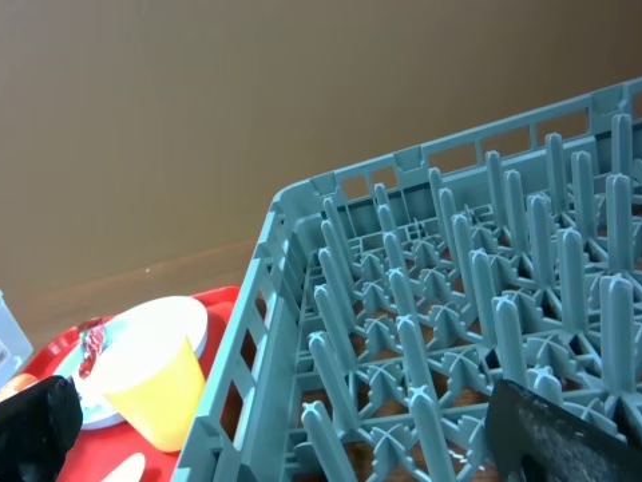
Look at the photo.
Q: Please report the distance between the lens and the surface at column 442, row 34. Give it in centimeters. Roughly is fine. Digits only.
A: 53
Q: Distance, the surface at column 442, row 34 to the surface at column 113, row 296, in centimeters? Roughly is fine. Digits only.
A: 58
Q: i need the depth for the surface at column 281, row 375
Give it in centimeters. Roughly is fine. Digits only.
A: 32
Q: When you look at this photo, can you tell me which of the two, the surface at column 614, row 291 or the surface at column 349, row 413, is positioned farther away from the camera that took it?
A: surface at column 349, row 413
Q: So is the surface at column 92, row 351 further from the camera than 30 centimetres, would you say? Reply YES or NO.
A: YES
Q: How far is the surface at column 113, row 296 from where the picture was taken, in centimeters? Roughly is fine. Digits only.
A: 64
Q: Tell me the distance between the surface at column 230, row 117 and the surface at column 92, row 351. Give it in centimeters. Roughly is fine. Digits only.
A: 34
